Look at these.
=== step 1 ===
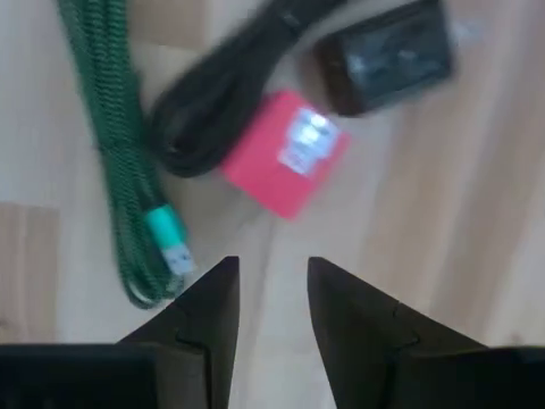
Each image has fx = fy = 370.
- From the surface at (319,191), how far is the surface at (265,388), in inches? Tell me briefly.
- Roughly 4.2 in.
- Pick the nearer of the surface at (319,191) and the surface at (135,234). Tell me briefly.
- The surface at (135,234), it seems.
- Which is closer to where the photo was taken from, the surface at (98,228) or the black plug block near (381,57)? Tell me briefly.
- The black plug block near (381,57) is nearer.
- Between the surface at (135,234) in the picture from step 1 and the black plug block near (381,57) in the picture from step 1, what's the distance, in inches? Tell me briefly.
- About 4.5 in, straight-line.
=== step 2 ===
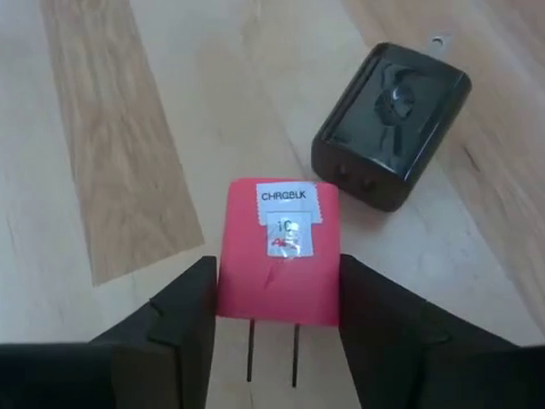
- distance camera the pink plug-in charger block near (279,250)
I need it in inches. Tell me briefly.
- Close to 3.8 in.
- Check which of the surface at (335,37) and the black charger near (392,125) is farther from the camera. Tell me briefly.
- The surface at (335,37), I'd say.
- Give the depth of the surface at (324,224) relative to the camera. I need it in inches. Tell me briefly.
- Roughly 3.9 in from the viewpoint.
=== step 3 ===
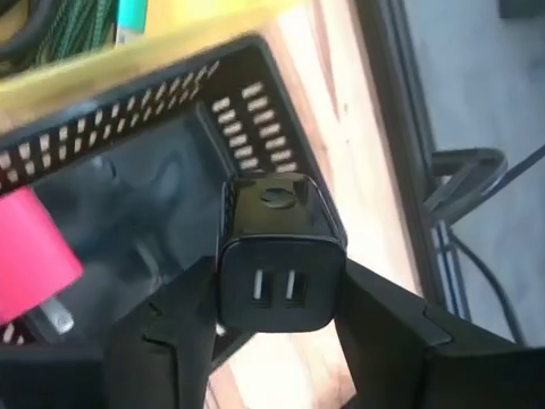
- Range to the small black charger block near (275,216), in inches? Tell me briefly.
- Estimated at 3.8 in.
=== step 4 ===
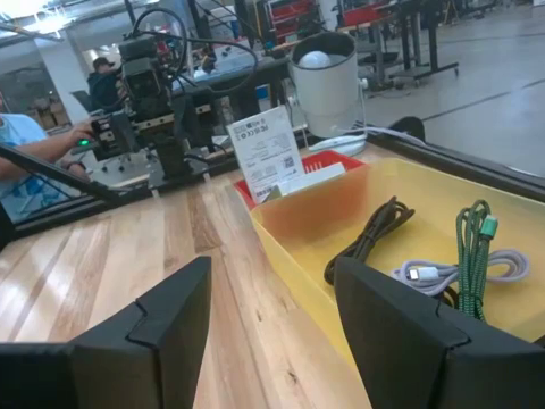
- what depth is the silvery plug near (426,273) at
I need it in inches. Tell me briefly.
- Around 11.7 in.
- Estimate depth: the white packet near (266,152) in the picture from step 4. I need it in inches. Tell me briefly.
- Roughly 19.8 in from the viewpoint.
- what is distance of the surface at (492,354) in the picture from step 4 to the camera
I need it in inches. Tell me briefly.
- About 2.1 in from the camera.
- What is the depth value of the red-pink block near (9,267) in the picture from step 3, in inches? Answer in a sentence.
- The camera is 4.6 in from the red-pink block near (9,267) in the picture from step 3.
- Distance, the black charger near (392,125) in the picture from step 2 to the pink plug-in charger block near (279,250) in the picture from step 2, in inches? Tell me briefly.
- Around 1.9 in.
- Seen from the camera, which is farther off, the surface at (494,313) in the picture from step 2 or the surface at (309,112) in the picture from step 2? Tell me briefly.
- Probably the surface at (309,112) in the picture from step 2.
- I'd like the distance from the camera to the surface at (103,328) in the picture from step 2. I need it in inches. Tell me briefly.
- That's 5.1 in.
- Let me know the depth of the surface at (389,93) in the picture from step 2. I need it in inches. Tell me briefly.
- Somewhere near 4.3 in.
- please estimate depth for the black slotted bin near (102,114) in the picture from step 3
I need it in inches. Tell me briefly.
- Depth: 4.9 in.
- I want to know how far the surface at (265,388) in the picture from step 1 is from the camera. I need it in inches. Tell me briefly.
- Looks like 7.6 in.
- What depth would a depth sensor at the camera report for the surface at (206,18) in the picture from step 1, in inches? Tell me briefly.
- About 5.7 in.
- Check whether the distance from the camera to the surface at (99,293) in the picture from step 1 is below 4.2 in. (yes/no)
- no
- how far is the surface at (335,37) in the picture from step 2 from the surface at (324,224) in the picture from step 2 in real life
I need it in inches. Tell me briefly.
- It's about 3.7 in.
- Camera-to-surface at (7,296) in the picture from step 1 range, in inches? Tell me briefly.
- Depth: 6.2 in.
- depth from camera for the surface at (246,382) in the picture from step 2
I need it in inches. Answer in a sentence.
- The surface at (246,382) in the picture from step 2 sits about 4.7 in away.
